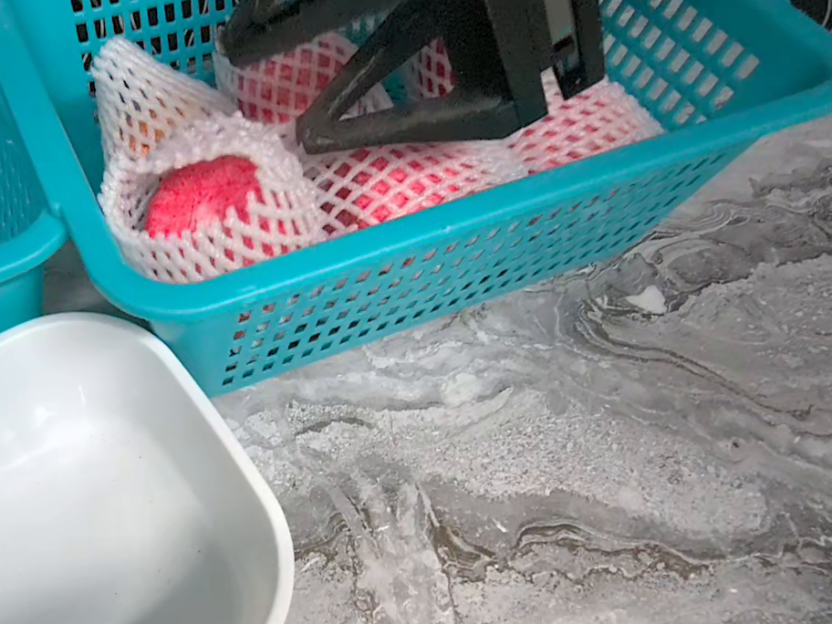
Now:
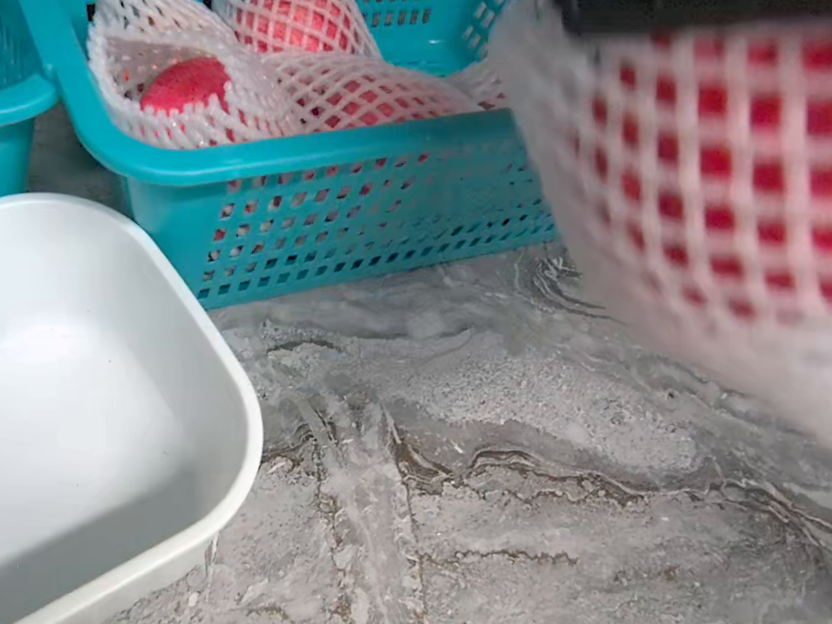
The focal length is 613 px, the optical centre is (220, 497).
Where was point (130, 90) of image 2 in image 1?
[139, 218]
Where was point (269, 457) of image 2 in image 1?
[302, 553]
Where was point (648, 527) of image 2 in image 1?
[714, 602]
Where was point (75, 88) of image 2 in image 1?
[85, 231]
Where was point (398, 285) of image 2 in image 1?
[429, 346]
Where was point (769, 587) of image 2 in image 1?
out of view
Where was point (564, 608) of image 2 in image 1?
out of view
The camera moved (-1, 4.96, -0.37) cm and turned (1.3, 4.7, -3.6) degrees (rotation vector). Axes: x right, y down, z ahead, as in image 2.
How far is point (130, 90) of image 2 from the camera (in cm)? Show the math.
Same point in image 1: (139, 218)
Lens distortion: small, but non-square pixels can throw off triangulation
Depth by eye ≈ 22.5 cm
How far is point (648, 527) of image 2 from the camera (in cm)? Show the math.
Same point in image 1: (714, 602)
Lens distortion: small
With the camera's turn undone = (714, 602) rotated by (-1.3, -4.7, 3.6) degrees = (631, 637)
Disparity in y = 637 - 527 = 110 px
Pixels from centre = 637 - 497 = 140 px
Depth = (focal length × move down - pixels from centre × move ahead) / disparity = (613 × 4.96 - 140 × (-0.37)) / 110 = (3040.48 - (-51.8)) / 110 = 3092.28 / 110 = 28.1 cm
